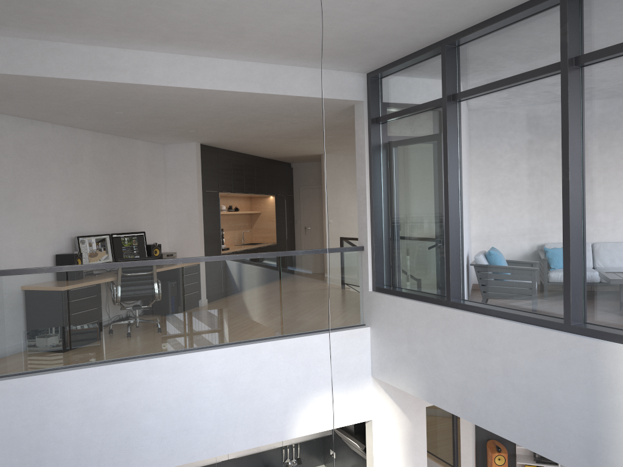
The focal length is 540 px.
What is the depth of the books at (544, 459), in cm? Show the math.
Endpoints: (533, 453), (558, 465)
Real span ≈ 43.4 cm
Span in the image = √((558 − 533)² + (465 − 453)²) = 28 px
Distance from the camera = focal length × real span ÷ span in the image = 540 × 43.4 ÷ 28 = 837.0 cm
